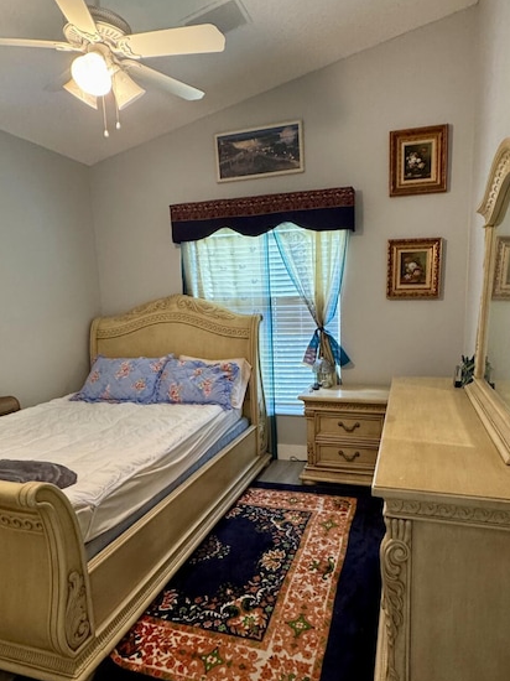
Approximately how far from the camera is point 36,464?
5.93 ft

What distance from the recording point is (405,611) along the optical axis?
118cm

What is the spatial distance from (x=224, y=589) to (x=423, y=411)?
1.27m

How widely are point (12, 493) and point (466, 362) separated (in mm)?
2284

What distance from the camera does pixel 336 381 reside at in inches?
124

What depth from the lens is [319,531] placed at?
7.79ft

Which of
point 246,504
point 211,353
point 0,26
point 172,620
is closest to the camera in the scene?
point 172,620

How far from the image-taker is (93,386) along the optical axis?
334 cm

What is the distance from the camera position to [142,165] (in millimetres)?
3643

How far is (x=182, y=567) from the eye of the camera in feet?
7.04

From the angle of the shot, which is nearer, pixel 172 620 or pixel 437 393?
pixel 172 620

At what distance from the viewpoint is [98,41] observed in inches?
65.9

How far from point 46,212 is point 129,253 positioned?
0.67 metres

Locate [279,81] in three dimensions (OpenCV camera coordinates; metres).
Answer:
(0.19, -1.83, 3.11)

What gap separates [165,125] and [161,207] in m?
0.60

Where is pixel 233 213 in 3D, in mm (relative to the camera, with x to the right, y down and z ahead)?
(-145, -945, 3275)

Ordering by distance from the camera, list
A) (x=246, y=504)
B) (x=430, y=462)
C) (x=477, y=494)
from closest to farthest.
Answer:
(x=477, y=494) → (x=430, y=462) → (x=246, y=504)

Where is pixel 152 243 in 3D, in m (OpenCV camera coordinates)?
(-0.84, -0.80, 3.69)

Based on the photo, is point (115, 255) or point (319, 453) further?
point (115, 255)

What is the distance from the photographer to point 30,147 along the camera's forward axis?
327 cm

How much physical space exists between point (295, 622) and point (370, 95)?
3.19 m

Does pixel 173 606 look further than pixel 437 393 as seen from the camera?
No

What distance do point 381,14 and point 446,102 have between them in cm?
66
